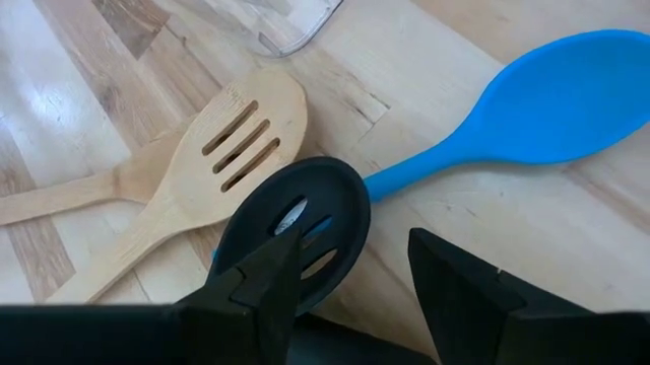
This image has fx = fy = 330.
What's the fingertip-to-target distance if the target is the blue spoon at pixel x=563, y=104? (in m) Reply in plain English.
My estimate: 0.087 m.
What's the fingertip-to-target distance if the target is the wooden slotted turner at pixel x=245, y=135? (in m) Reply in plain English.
My estimate: 0.087 m.
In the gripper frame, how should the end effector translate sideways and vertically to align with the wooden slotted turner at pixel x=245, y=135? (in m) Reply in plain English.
Go 0.051 m to the left and 0.020 m up.
